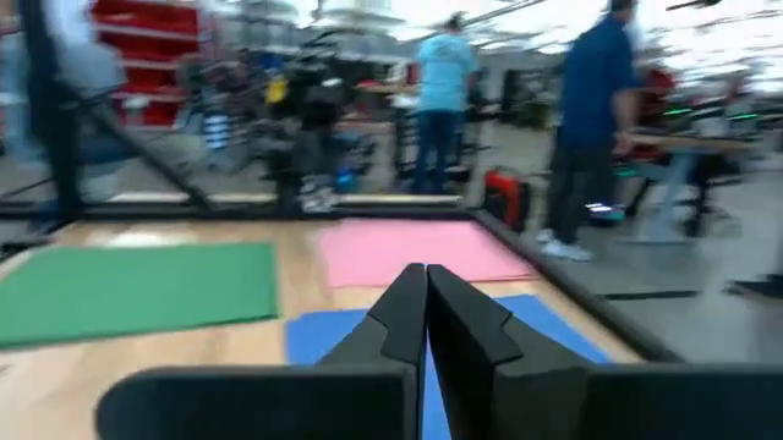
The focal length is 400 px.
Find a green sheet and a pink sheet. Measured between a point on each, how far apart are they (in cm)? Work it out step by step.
Green sheet: at (86, 292), depth ≈ 44.8 cm
Pink sheet: at (371, 248), depth ≈ 64.4 cm
Difference across the image ≈ 31.8 cm
Depth difference = 64.4 − 44.8 = 19.6 cm
Total distance = √(difference across the image² + depth difference²) = √(31.8² + 19.6²) = 37.4 cm
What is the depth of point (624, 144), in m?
2.089
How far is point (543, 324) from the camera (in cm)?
46.6
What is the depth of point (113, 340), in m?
0.376
